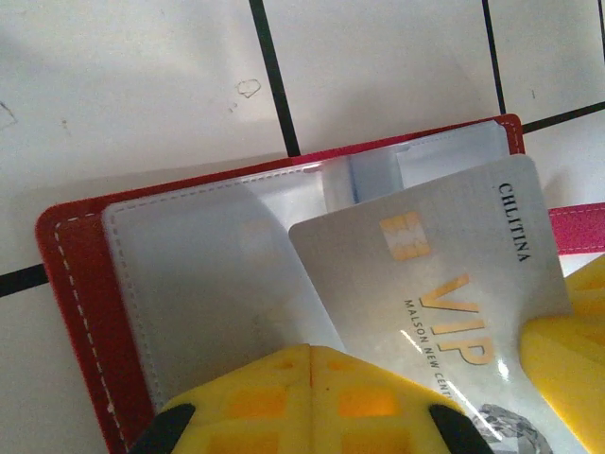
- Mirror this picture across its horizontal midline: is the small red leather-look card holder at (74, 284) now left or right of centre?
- left
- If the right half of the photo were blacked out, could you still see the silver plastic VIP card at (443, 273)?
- no
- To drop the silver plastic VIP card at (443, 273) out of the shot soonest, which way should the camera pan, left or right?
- left
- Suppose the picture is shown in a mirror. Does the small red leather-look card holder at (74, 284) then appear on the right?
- yes
